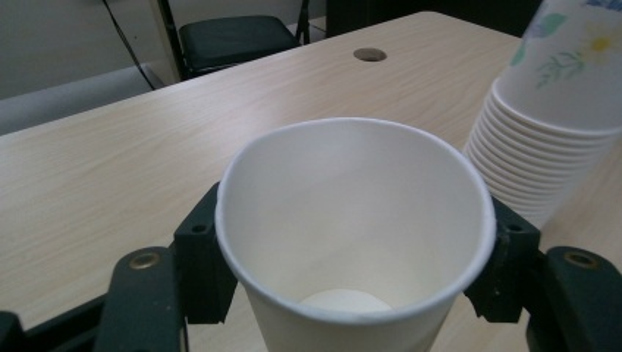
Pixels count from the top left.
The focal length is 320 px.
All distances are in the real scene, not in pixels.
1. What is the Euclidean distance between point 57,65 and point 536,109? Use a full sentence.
Point 57,65 and point 536,109 sit about 152.4 cm from each other.
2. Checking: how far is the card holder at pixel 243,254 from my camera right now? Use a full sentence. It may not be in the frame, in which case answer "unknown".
unknown
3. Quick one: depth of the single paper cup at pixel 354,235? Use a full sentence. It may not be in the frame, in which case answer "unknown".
The z-distance from the camera to the single paper cup at pixel 354,235 is 11.4 cm.
